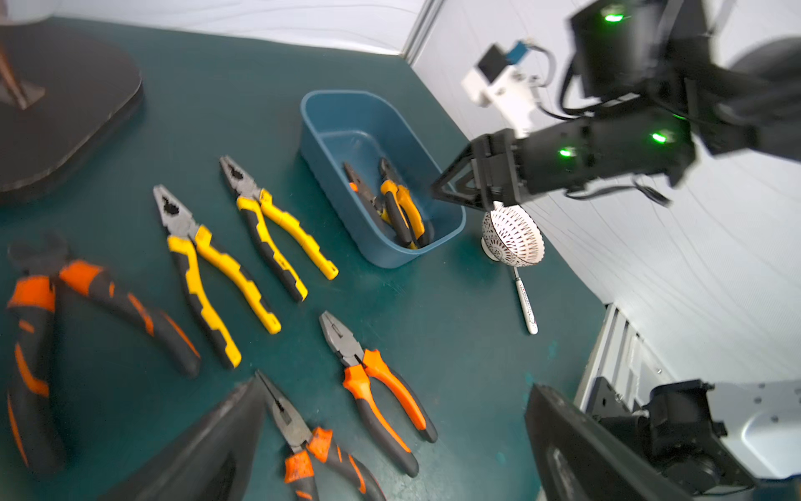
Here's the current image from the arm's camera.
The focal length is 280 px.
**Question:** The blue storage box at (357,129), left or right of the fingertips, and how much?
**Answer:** 6.1 centimeters left

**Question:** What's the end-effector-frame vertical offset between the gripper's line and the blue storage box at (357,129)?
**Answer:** 3.6 centimeters up

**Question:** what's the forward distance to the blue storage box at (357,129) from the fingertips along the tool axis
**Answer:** about 41.1 centimeters

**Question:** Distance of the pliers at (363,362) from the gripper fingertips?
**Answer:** about 19.3 centimeters

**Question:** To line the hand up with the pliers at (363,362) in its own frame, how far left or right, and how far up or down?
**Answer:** 3.2 centimeters left, 13.5 centimeters down

